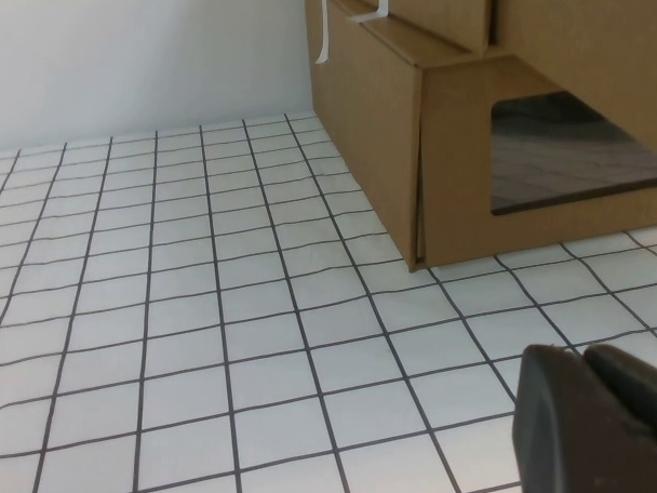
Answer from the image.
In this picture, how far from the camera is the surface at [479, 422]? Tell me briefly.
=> The camera is 28 cm from the surface at [479, 422].
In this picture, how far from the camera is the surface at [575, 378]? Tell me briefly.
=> The camera is 10 cm from the surface at [575, 378].
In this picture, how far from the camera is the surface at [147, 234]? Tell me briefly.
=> The camera is 43 cm from the surface at [147, 234].
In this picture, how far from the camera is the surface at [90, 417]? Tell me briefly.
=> The camera is 29 cm from the surface at [90, 417].
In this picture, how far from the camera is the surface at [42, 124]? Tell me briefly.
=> The camera is 58 cm from the surface at [42, 124].
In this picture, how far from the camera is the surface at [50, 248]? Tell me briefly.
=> The camera is 42 cm from the surface at [50, 248].
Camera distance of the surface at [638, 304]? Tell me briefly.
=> I'd say 34 cm.
